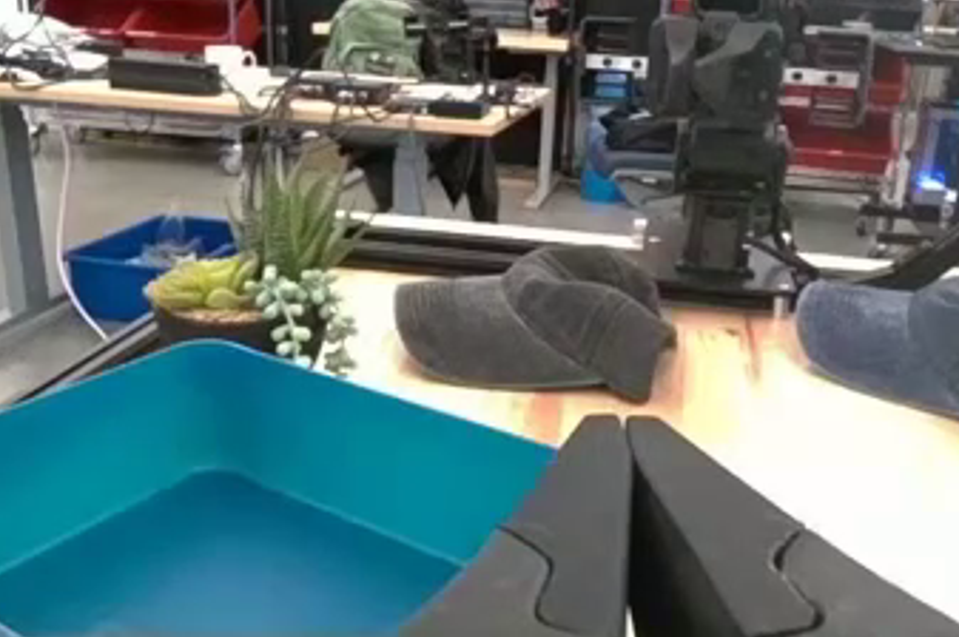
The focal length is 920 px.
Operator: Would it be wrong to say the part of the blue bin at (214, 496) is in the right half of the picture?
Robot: yes
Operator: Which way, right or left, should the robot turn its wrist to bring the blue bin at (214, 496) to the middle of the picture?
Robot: left
